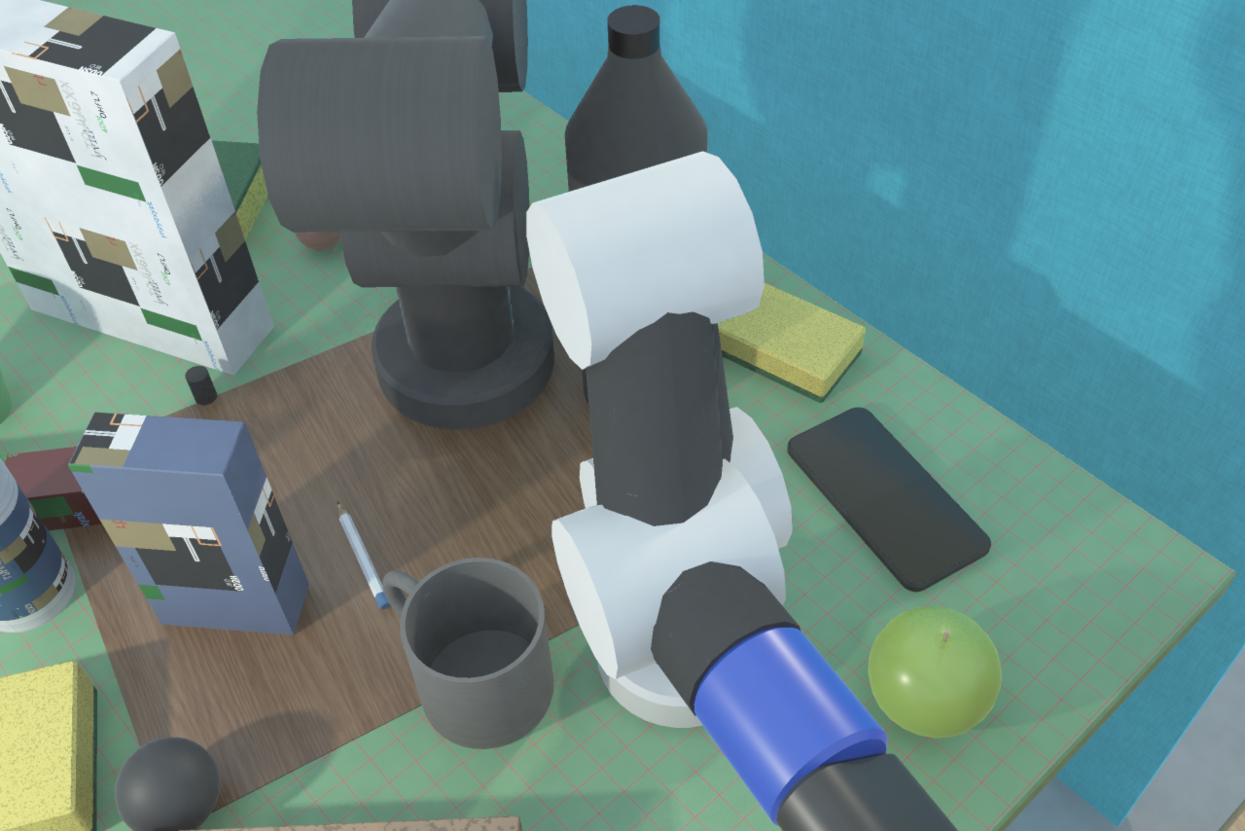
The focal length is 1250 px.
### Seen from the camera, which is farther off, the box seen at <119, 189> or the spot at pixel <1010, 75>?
spot at pixel <1010, 75>

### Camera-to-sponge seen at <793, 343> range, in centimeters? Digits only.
93.3

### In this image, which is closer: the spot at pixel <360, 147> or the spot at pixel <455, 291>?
spot at pixel <360, 147>

